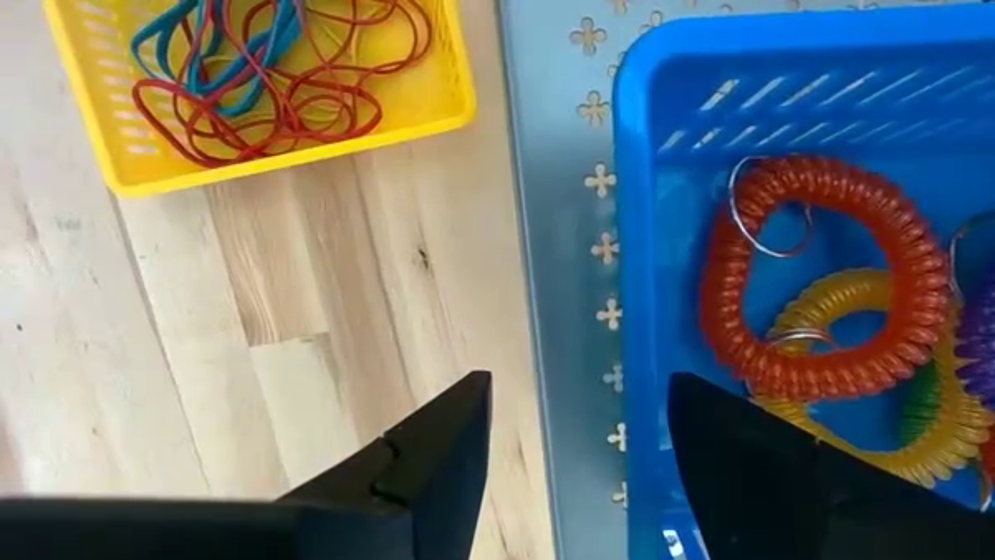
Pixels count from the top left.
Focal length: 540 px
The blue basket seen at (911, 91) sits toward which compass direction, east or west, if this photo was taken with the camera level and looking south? west
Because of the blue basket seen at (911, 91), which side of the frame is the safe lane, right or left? left
